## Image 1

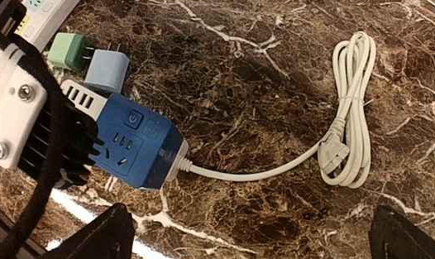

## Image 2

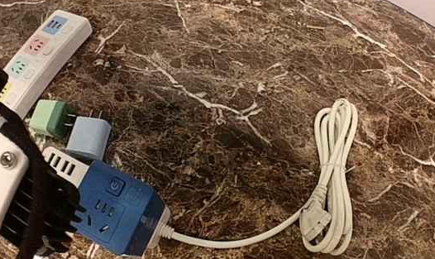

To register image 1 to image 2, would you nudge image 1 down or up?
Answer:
Down
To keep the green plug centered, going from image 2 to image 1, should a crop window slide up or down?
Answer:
Up
